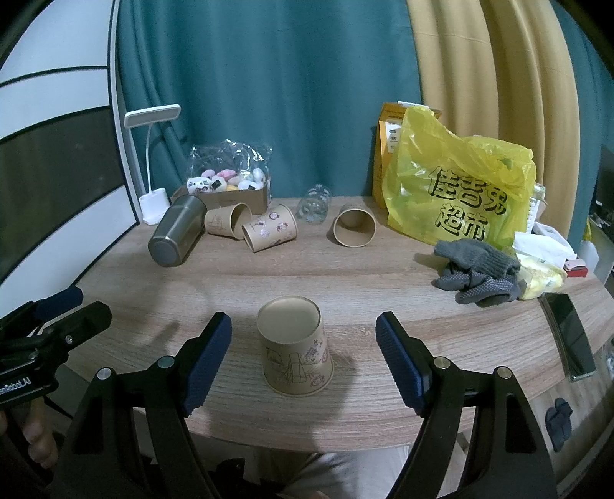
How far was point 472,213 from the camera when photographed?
1.119 feet

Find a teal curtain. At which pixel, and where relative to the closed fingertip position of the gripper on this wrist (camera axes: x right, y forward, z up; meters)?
[268,95], offset (-0.091, 0.376, 0.437)

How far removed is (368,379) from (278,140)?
1.925 ft

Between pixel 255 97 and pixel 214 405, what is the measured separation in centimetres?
63.4

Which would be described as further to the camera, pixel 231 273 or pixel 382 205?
pixel 382 205

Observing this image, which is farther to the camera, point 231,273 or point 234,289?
point 231,273

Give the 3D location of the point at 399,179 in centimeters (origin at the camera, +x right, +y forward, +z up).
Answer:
(19.0, 42.8, 14.4)

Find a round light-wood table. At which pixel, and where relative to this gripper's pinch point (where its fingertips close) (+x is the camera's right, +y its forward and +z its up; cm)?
[345,268], offset (6.4, 23.8, 1.1)

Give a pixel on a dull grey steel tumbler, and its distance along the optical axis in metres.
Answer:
(177, 235), 0.375 metres

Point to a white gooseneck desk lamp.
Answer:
(153, 207)

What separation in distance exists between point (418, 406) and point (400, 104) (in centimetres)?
53.8

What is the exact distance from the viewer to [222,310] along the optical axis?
303 millimetres

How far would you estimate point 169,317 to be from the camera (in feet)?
0.947

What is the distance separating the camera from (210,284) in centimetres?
35.0

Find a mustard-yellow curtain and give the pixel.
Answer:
[490, 77]

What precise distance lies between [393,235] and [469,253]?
6.88 inches

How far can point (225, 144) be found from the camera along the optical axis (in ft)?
1.776

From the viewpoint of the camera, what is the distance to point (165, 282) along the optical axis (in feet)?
1.160

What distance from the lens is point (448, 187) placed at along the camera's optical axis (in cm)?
37.6

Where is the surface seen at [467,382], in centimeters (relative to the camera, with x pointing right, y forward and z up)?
(5.9, 6.0, -4.7)

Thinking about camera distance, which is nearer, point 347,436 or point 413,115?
point 347,436

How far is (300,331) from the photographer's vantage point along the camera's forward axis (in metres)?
0.172
